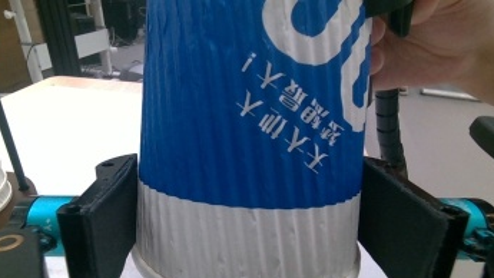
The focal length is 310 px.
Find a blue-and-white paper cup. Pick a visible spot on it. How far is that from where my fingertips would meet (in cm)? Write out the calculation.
Where the fingertips would meet: at (242, 192), depth ≈ 11.4 cm
Blue-and-white paper cup: at (257, 63), depth ≈ 6.3 cm
Ahead = object depth − fingertip depth = 6.3 − 11.4 = -5.1 cm
Right of the fingertips ≈ -0.1 cm
Down from the fingertips ≈ -2.9 cm
Distance = √(ahead² + right² + down²) = √((-5.1)² + (-0.1)² + (-2.9)²) = 5.9 cm
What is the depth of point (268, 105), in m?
0.065
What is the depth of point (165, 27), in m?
0.069
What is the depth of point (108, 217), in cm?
7.4
